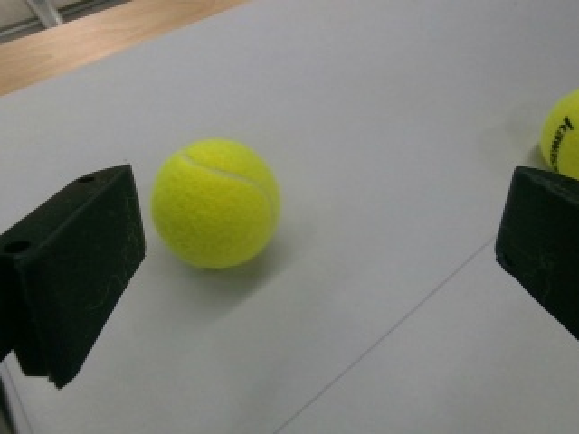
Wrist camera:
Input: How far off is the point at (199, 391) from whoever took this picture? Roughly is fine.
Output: The point at (199, 391) sits about 186 mm away.
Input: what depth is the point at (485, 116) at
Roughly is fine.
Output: Around 299 mm.
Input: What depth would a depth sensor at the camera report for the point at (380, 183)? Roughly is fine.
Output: The point at (380, 183) sits about 259 mm away.
